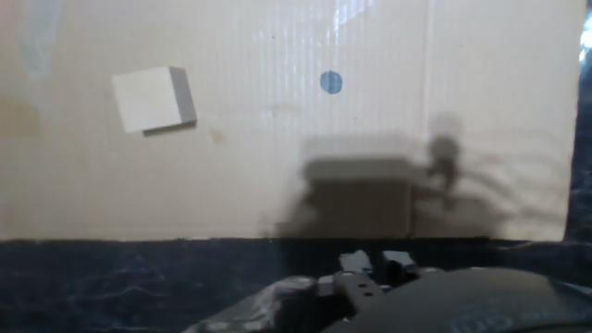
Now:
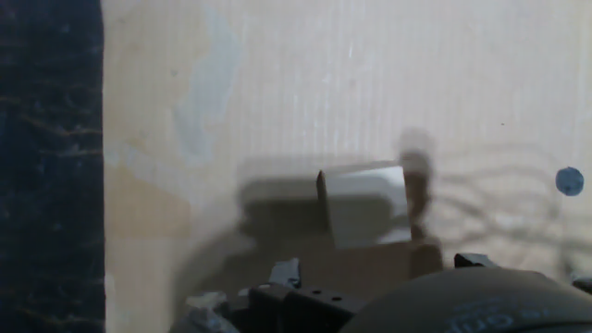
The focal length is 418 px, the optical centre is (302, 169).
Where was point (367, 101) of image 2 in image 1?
[166, 21]
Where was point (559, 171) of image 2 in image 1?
[321, 74]
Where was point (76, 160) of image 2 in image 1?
out of view
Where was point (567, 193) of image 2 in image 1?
[329, 92]
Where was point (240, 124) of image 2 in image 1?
[68, 44]
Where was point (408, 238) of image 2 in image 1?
[177, 122]
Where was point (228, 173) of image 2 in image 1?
[62, 84]
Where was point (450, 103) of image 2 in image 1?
[232, 21]
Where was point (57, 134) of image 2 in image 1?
out of view
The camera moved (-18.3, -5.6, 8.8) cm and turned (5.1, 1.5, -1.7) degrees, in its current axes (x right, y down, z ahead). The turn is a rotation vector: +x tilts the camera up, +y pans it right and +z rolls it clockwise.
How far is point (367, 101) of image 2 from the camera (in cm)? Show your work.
Match in image 1: (166, 21)
Lens distortion: small
Without the rotation = (166, 21) rotated by (-5.1, -1.5, 1.7) degrees = (162, 57)
Shift in x = 162 - 367 = -205 px
Pixels from centre = 162 - 302 = -140 px
Depth = (focal length * move right - pixels from centre * move ahead) / shift = (418 * (-18.3) - (-140) * 8.8) / (-205) = (-7649.4 - (-1232)) / (-205) = -6417.4 / (-205) = 31.3 cm
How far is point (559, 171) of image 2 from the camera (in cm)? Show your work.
Match in image 1: (321, 74)
Lens distortion: small
Without the rotation = (321, 74) rotated by (-5.1, -1.5, 1.7) degrees = (312, 113)
Shift in x = 312 - 559 = -247 px
Pixels from centre = 312 - 302 = 10 px
Depth = (focal length * move right - pixels from centre * move ahead) / shift = (418 * (-18.3) - 10 * 8.8) / (-247) = (-7649.4 - 88) / (-247) = -7737.4 / (-247) = 31.3 cm
